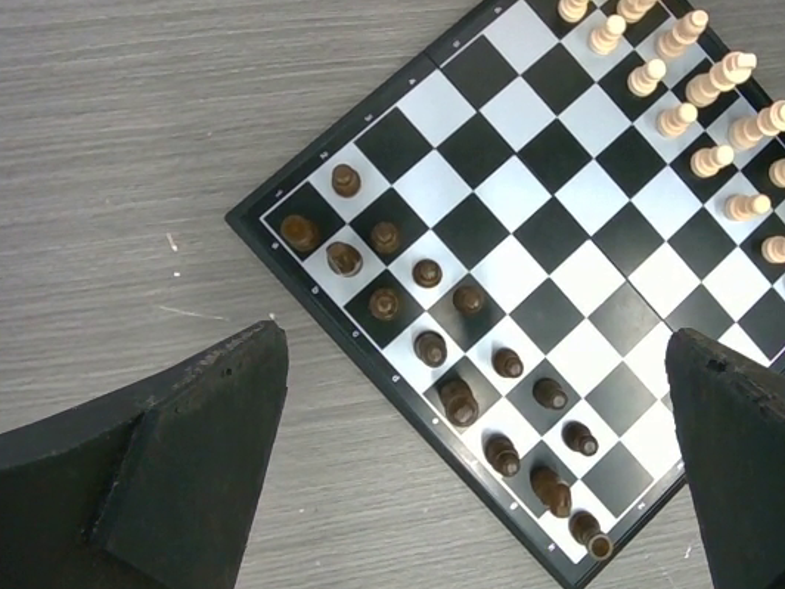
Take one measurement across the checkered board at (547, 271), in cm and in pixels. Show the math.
Physical size: about 28.1 cm
Edge pixels: (398, 407), (756, 84)
Apparent size = sqrt((756 - 398)^2 + (407 - 84)^2) = 482 px
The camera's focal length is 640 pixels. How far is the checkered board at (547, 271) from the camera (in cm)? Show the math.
Distance = focal length * physical size / apparent size = 640 * 28.1 / 482 = 37.3 cm
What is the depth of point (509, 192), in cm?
35.5
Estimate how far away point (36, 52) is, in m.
0.342
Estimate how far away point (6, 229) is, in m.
0.335
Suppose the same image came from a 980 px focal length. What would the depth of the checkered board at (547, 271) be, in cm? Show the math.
Distance = focal length * physical size / apparent size = 980 * 28.1 / 482 = 57.1 cm
